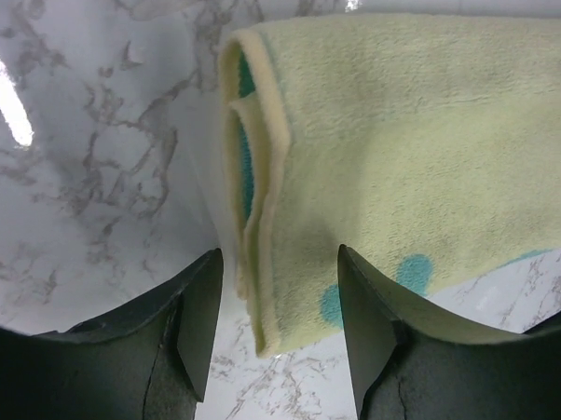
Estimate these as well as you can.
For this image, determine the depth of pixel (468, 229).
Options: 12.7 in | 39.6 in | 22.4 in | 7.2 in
7.2 in
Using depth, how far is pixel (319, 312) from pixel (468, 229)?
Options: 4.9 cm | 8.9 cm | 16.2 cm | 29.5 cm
8.9 cm
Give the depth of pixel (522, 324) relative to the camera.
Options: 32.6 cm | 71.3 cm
32.6 cm
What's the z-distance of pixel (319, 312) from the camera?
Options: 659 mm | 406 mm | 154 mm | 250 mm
154 mm
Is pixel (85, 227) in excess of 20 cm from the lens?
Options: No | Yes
No
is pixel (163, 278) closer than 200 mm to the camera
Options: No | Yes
Yes
